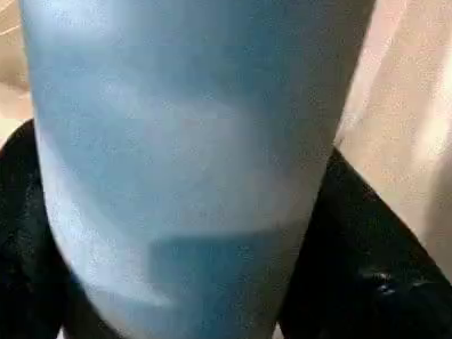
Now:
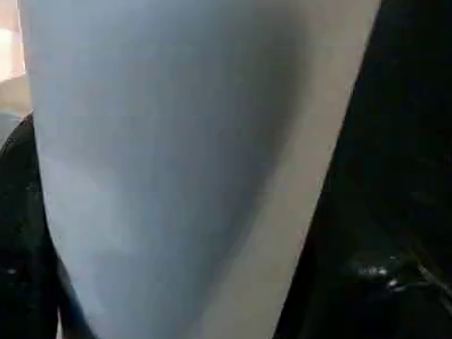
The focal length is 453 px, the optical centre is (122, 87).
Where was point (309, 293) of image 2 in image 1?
on the gripper
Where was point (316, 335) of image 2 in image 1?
on the gripper
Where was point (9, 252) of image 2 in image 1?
on the gripper
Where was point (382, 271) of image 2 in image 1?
on the gripper
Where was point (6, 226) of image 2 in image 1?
on the gripper
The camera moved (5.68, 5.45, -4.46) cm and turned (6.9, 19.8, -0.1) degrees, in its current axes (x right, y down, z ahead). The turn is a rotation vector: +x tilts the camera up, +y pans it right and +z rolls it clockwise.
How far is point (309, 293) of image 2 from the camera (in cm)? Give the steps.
Same point in image 1: it moves with the camera, so can't triangulate
Estimated depth ~ 7.2 cm
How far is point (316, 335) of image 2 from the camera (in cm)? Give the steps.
Same point in image 1: it moves with the camera, so can't triangulate
Estimated depth ~ 7.1 cm
